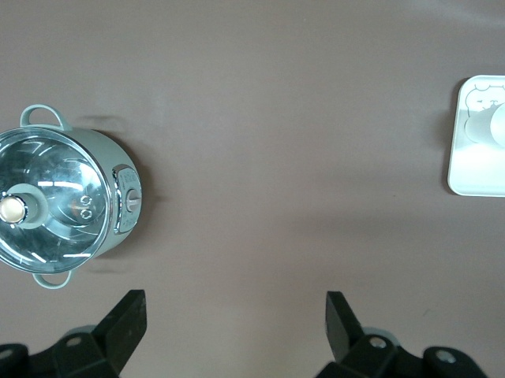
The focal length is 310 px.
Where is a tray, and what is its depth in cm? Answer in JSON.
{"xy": [473, 168], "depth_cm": 57.3}
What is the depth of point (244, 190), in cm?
60.6
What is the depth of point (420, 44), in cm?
55.3
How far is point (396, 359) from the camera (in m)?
0.099
